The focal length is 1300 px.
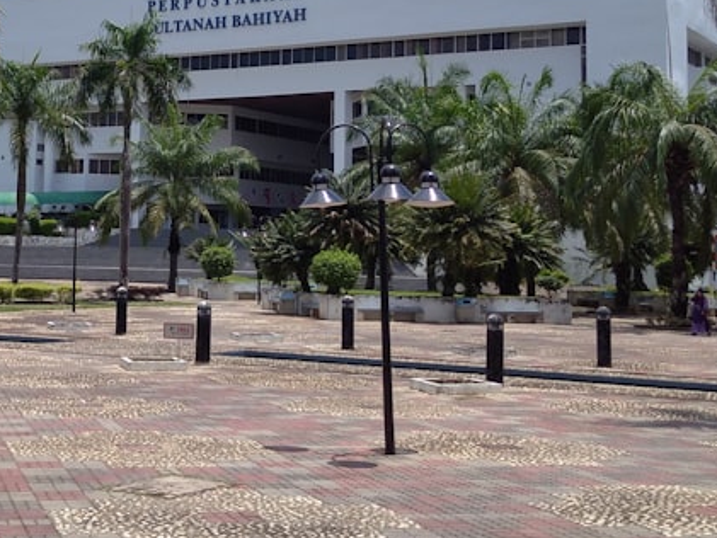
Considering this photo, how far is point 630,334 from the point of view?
116ft

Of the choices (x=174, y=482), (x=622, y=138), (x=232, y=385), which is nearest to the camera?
(x=174, y=482)

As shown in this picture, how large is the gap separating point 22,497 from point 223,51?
6509cm

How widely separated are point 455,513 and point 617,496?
61.4 inches

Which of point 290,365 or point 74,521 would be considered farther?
point 290,365

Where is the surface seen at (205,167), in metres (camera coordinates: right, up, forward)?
(-6.03, 3.98, 51.02)

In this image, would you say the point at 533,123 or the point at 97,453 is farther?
the point at 533,123

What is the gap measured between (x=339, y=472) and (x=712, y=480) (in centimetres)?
307

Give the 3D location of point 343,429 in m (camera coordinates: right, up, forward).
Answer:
(-0.19, -1.69, 14.19)

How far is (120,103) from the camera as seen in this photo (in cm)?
4916

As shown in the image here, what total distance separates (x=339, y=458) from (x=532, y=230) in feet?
93.9

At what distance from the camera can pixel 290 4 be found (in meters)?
70.0

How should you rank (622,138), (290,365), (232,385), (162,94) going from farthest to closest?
1. (162,94)
2. (622,138)
3. (290,365)
4. (232,385)

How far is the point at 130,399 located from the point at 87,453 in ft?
15.5

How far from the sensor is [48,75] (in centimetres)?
5177

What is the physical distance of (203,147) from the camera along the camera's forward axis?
51565 mm

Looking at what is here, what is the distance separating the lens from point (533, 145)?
42365mm

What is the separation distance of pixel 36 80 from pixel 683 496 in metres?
43.3

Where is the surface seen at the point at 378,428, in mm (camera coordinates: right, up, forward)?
(192, -1700, 14474)

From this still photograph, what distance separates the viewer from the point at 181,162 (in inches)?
1996

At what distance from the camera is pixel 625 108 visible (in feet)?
123

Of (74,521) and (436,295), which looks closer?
(74,521)

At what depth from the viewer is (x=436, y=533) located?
349 inches
